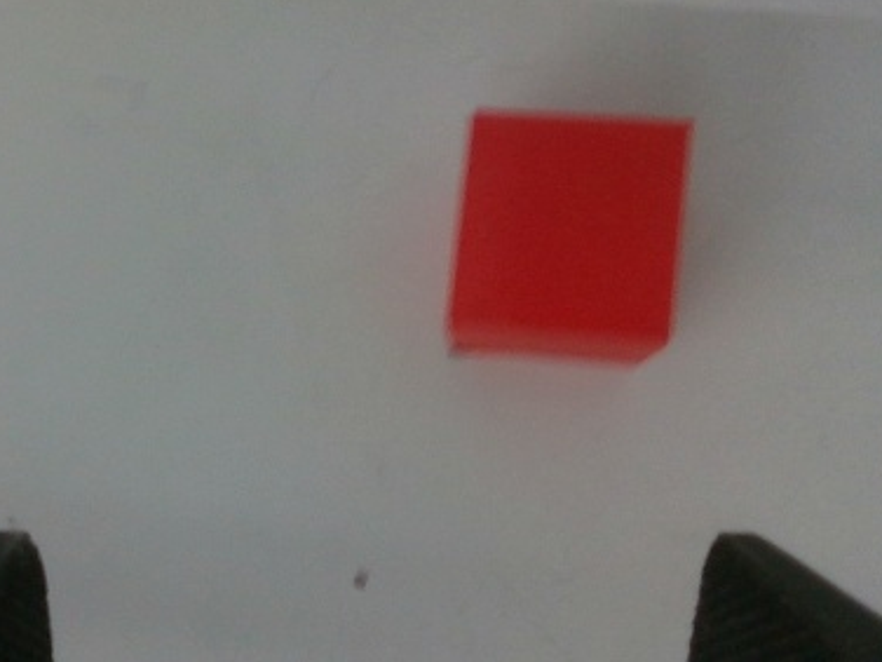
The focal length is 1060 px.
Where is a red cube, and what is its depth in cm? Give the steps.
Pixel: (568, 231)
Edge pixels: (455, 229), (680, 243)
Span in the image = √((680 - 455)² + (243 - 229)²) = 225 px
Actual span ≈ 5.0 cm
Distance from the camera = focal length · actual span / span in the image = 1060 · 5.0 / 225 = 23.6 cm
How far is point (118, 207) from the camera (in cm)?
30.6
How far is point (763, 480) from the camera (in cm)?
27.5
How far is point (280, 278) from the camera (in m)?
0.298
